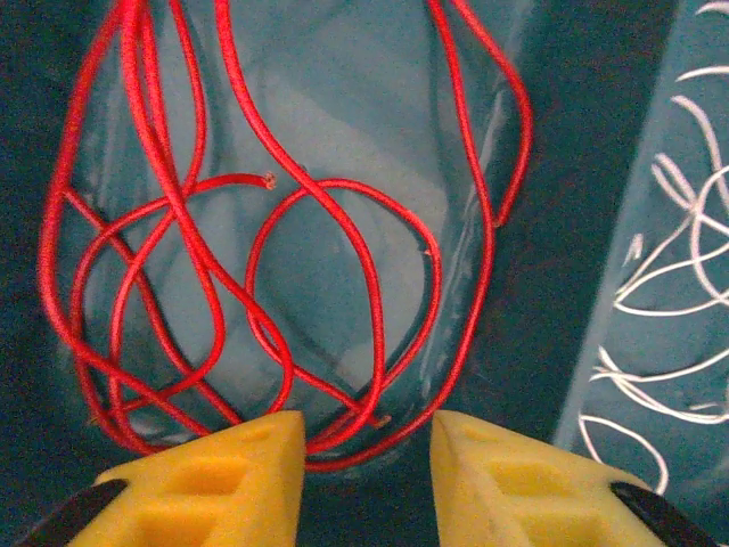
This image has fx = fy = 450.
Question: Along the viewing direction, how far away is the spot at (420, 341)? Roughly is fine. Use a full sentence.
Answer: From the viewpoint of this photo, the spot at (420, 341) is 17 centimeters away.

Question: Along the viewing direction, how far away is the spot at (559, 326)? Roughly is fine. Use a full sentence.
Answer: From the viewpoint of this photo, the spot at (559, 326) is 12 centimeters away.

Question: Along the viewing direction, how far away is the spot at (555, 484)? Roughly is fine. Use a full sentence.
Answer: From the viewpoint of this photo, the spot at (555, 484) is 7 centimeters away.

